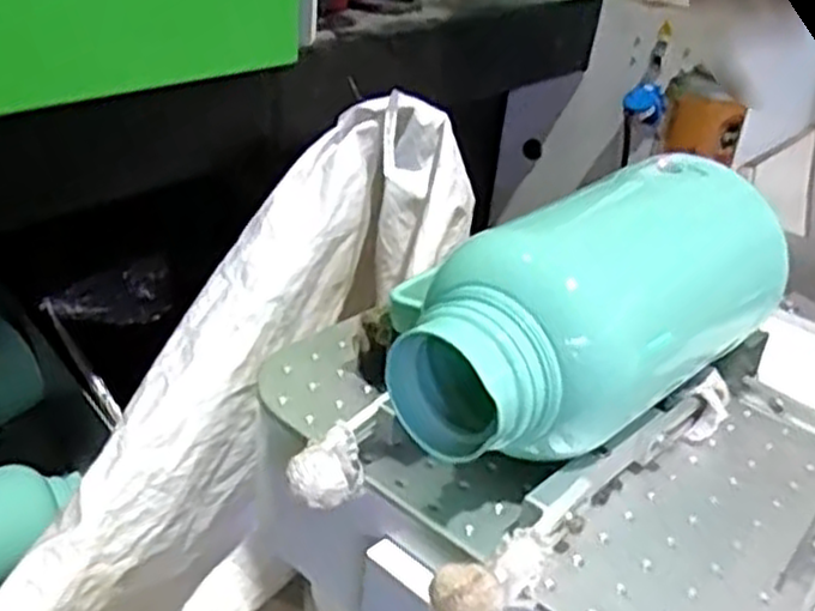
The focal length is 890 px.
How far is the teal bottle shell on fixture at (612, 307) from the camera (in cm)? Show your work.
Edge pixels: (397, 418), (781, 226)
Physical span ~ 24.5 cm
Span in pixels = sqrt((781 - 397)**2 + (418 - 226)**2) = 429 px
Distance = focal length * physical span / span in pixels = 890 * 24.5 / 429 = 50.8 cm
